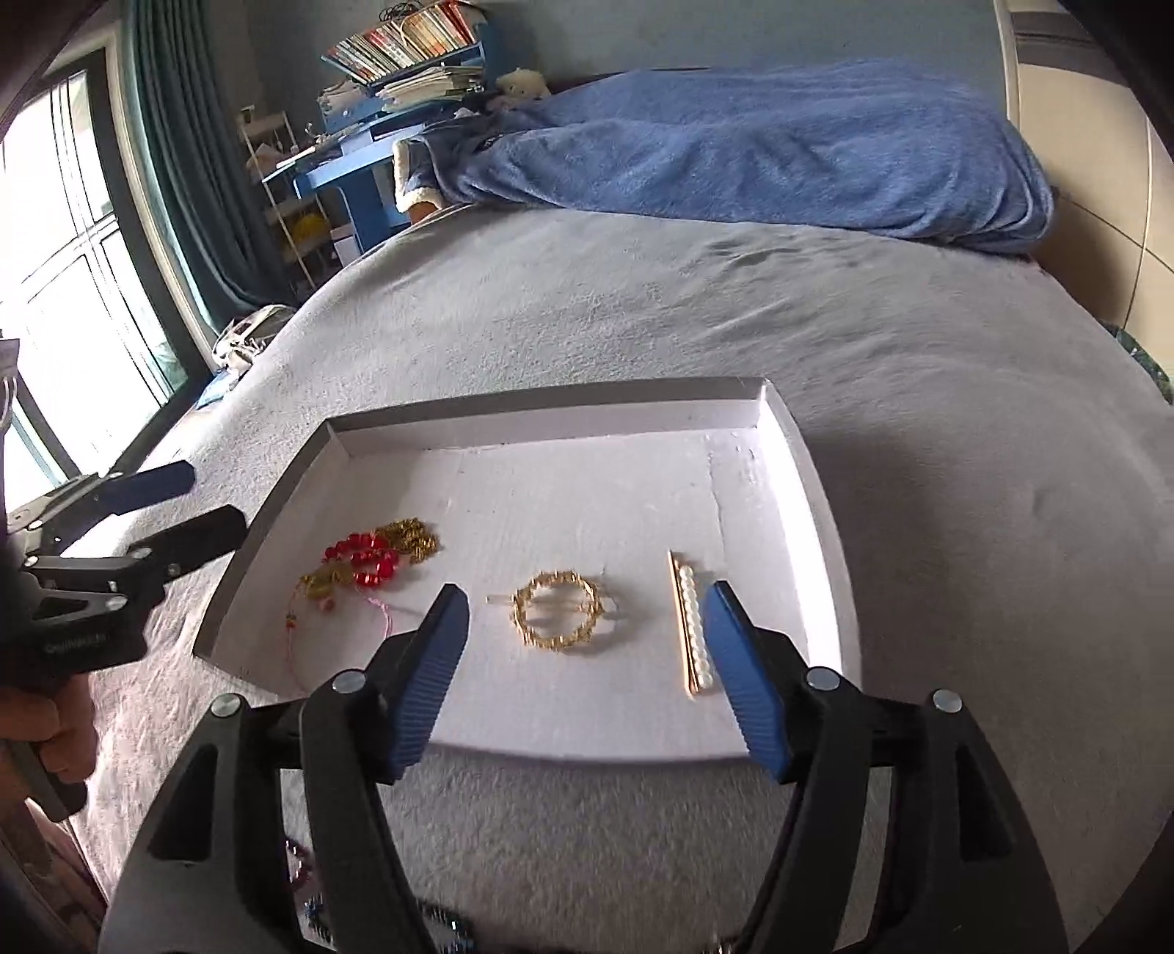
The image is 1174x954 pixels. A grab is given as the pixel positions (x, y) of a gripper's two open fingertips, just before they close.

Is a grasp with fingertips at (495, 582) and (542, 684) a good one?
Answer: No

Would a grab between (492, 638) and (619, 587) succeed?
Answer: Yes

